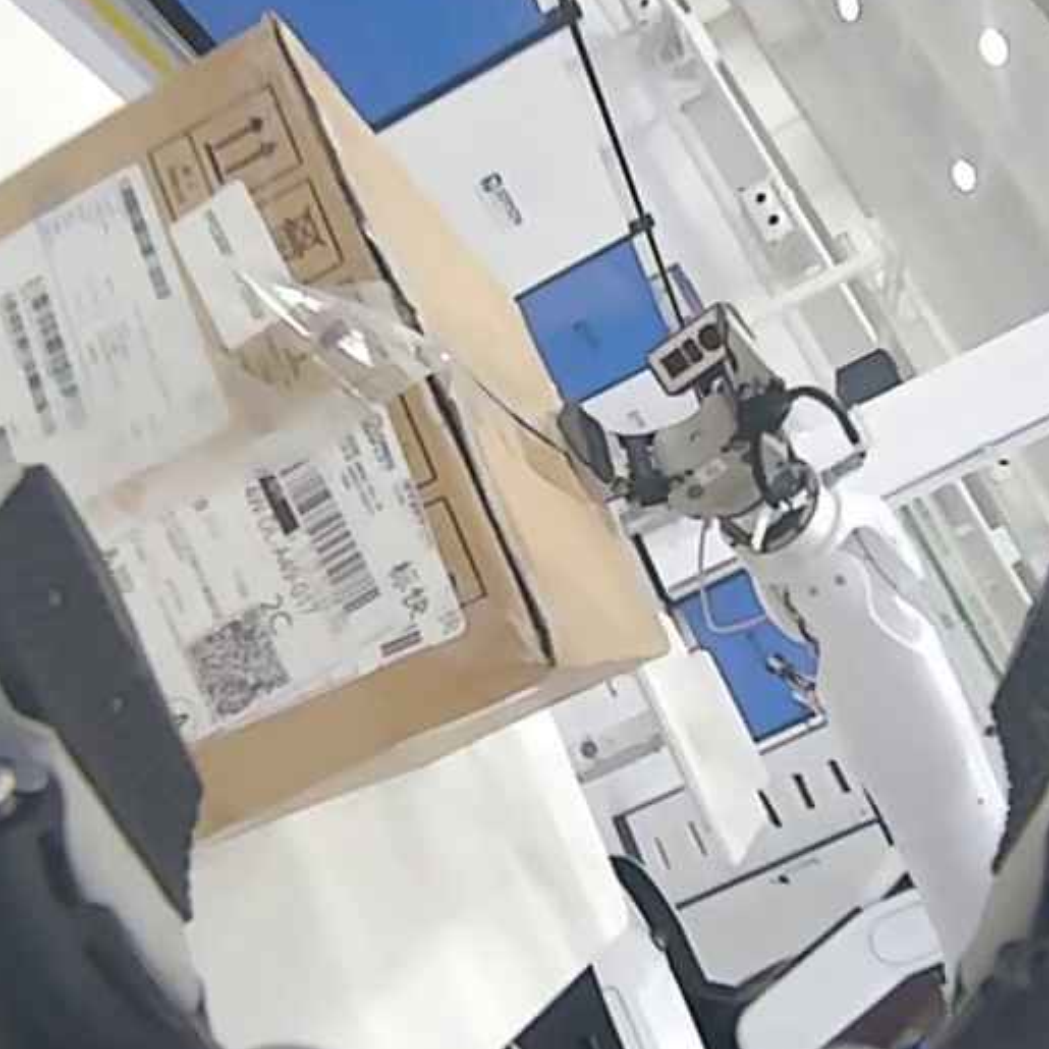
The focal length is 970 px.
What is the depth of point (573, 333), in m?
4.84
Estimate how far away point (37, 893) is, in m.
0.07
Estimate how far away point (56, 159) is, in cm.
33.2
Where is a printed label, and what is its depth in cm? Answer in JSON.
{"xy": [72, 357], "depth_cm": 32.0}
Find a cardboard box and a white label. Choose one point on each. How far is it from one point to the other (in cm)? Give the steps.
Cardboard box: at (361, 603), depth ≈ 28.7 cm
White label: at (280, 587), depth ≈ 29.3 cm
Difference across the image ≈ 2.6 cm
Depth difference = 29.3 - 28.7 = 0.6 cm
Total distance = √(difference across the image² + depth difference²) = √(2.6² + 0.6²) = 2.7 cm
